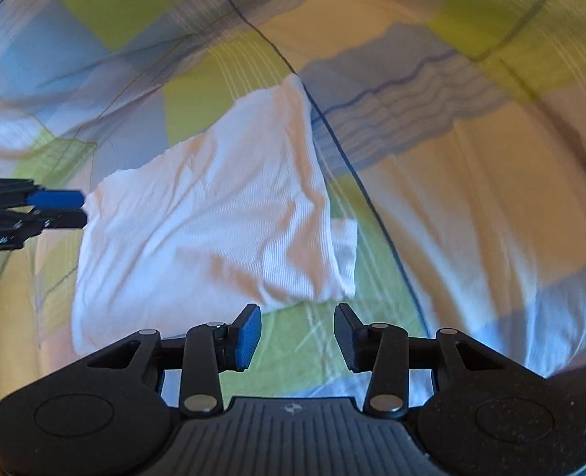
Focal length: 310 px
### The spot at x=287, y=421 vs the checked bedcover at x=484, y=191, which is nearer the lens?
The spot at x=287, y=421

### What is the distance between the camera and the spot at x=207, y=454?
41 millimeters

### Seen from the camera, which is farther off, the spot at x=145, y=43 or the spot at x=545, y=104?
The spot at x=145, y=43

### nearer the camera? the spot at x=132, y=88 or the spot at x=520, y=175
The spot at x=520, y=175

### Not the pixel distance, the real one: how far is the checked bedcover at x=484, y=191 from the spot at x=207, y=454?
235 millimeters

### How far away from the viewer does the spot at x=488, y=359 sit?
67 millimeters

